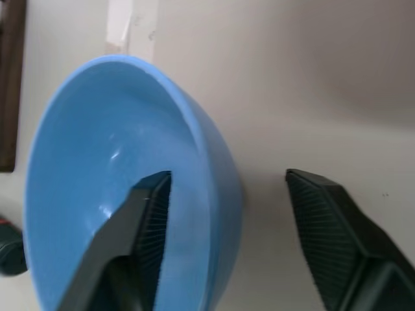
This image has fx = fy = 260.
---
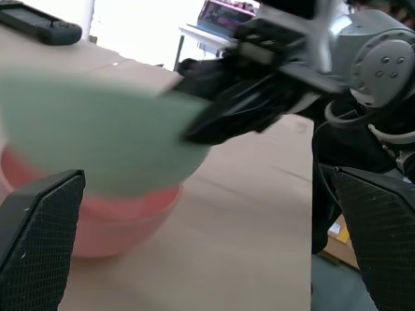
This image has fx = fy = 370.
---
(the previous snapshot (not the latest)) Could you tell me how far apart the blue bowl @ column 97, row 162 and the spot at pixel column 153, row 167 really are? 3.9 cm
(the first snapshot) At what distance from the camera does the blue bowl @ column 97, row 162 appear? 16.6 cm
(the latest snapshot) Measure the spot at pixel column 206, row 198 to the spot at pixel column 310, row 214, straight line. 11.2 cm
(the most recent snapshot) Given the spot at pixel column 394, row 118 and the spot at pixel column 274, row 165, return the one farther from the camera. The spot at pixel column 274, row 165
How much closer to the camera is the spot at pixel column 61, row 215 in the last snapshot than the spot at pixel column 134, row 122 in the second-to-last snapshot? 7.5 cm
